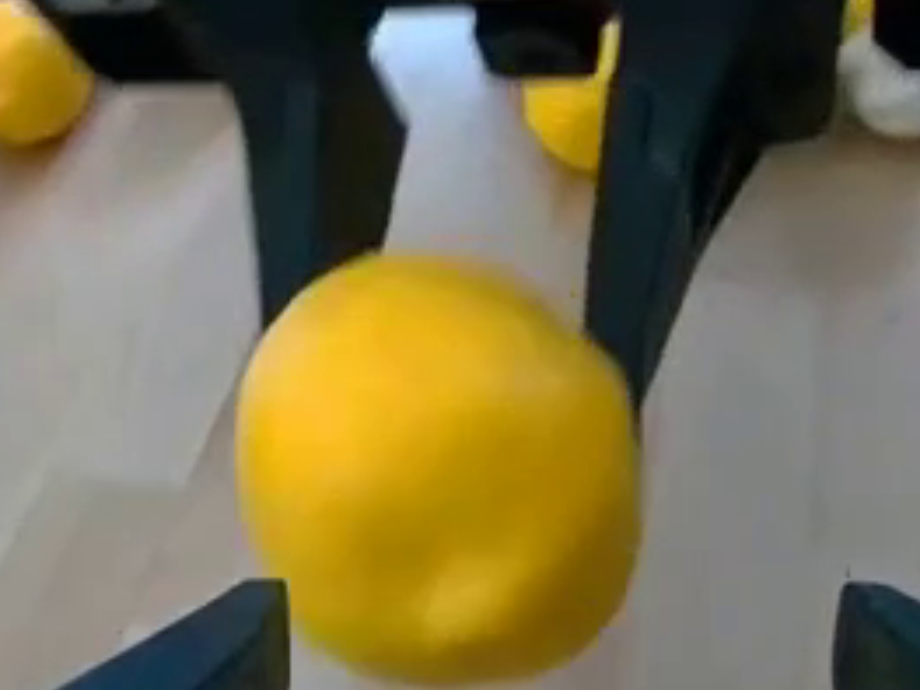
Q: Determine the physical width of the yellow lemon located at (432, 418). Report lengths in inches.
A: Roughly 1.8 inches.
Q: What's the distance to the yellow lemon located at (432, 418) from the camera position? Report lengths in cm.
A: Roughly 11.8 centimetres.
